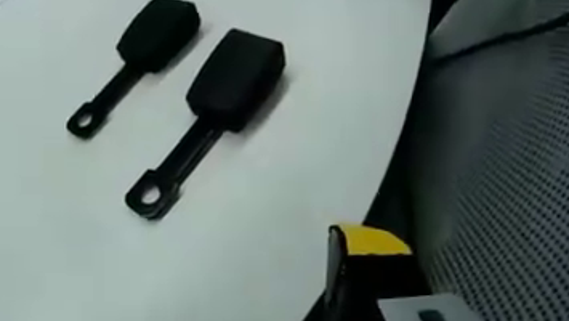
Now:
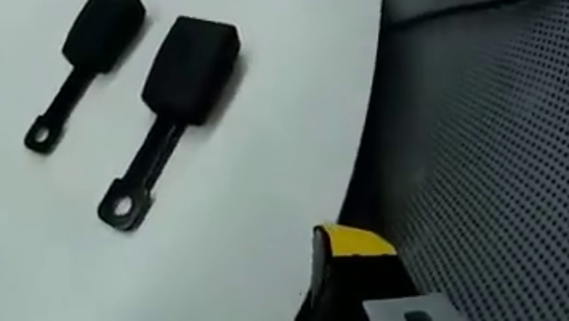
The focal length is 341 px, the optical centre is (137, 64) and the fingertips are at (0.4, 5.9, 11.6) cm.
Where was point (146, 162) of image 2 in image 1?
[181, 159]
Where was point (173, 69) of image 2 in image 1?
[219, 77]
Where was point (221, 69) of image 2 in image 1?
[265, 82]
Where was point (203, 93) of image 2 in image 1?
[244, 102]
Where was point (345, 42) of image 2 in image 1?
[386, 70]
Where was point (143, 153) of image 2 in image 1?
[179, 149]
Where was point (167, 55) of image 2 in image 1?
[215, 63]
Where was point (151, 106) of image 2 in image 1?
[193, 108]
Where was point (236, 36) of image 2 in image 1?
[282, 52]
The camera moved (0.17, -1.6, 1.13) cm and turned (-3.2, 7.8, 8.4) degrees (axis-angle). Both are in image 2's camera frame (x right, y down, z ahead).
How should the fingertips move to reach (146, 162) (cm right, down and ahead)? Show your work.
Same point in image 1: (181, 159)
Lens distortion: small
With the camera's turn undone = (181, 159) rotated by (3.2, -7.8, -8.4) degrees = (146, 134)
Parallax in y = 134 - 162 = -28 px
Pixels from centre = 134 - 64 = 70 px
Depth = (focal length * move down - pixels from centre * move ahead) / parallax = (341 * (-1.6) - 70 * 1.13) / (-28) = (-545.6 - 79.1) / (-28) = -624.7 / (-28) = 22.3 cm
Right of the camera ≈ 0.6 cm
Down from the camera ≈ 6.6 cm
From the fingertips = (right, down, depth) - fingertips = (0.6, 6.6, 22.3) - (0.4, 5.9, 11.6) = (0.2, 0.7, 10.7) cm
Would closing now pinch that exact spot? no
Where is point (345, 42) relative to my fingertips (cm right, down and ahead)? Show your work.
Same point in image 1: (386, 70)
Lens distortion: too large to triangulate
Depth by eye ≈ 22.9 cm
Right of the camera ≈ 16.2 cm
Down from the camera ≈ -1.7 cm
From the fingertips = (right, down, depth) - fingertips = (16.2, -1.7, 22.9) - (0.4, 5.9, 11.6) = (15.8, -7.6, 11.3) cm
Would closing now pinch that exact spot? no
